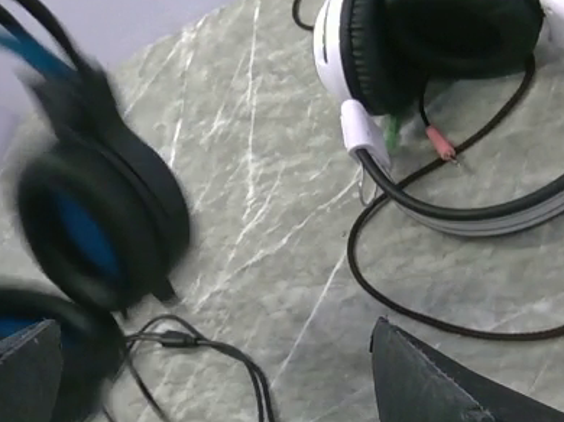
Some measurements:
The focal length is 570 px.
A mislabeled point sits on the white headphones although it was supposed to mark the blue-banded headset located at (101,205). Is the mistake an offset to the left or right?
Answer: right
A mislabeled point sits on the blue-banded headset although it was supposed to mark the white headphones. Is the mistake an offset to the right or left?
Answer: left
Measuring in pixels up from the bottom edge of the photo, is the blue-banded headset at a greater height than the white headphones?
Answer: no
